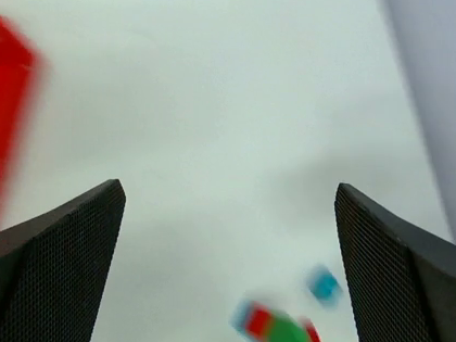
(1) i need the depth for the cyan brick at pixel 324,286
A. 55 cm B. 22 cm C. 87 cm D. 35 cm
Solution: A.
(2) What's the actual width across the cyan brick at pixel 324,286?
Solution: 4 cm
